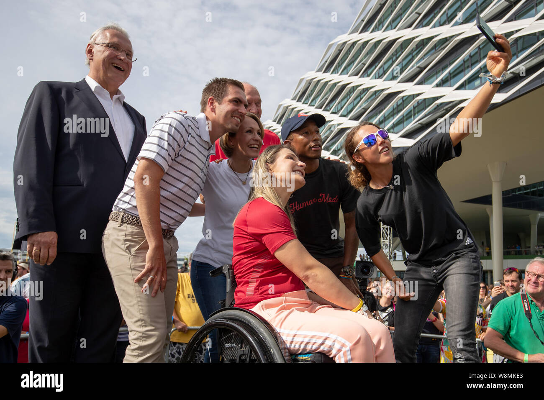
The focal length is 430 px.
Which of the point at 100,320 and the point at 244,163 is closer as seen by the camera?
the point at 100,320

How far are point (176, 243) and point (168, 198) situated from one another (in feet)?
0.92

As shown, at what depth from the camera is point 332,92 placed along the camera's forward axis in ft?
159

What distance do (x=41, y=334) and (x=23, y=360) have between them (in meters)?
2.50

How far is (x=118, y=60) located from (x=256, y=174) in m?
1.19

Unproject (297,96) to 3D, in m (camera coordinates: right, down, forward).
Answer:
(3.52, -14.38, 59.09)

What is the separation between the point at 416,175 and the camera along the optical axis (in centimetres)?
287

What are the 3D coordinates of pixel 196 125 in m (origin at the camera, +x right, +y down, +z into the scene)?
(-0.45, -0.45, 2.57)

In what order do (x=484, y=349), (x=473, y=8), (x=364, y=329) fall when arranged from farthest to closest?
(x=473, y=8)
(x=484, y=349)
(x=364, y=329)

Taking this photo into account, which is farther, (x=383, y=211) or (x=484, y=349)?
(x=484, y=349)

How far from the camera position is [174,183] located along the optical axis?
7.92 ft

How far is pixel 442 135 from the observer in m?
2.76

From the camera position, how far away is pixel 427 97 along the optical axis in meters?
26.8

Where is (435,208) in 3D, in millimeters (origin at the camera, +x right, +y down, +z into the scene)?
(1065, 53, 2773)

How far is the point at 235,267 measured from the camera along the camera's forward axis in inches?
90.4

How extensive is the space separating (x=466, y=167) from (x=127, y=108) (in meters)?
24.7

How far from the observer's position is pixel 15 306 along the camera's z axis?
363 centimetres

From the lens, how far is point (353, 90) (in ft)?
143

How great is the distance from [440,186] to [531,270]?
1.96 meters

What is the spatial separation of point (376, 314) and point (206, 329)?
1.00 metres

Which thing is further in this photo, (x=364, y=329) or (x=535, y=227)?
(x=535, y=227)

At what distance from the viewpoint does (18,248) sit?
2367mm

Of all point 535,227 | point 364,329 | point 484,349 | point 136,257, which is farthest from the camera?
point 535,227
